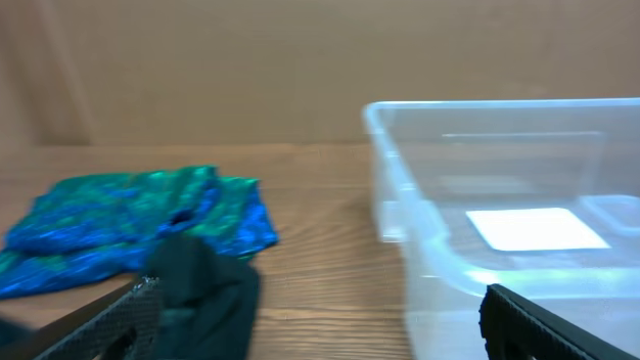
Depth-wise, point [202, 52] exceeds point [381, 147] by 26.1 centimetres.
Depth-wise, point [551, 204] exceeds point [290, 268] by 8.1 centimetres.
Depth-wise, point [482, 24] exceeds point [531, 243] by 17.1 centimetres.
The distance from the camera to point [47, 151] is 60.5 centimetres.
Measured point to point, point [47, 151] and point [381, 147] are 64.1 centimetres apart.
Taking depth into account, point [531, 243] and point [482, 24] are 36.6 centimetres apart.
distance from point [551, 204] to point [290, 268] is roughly 34.2 centimetres
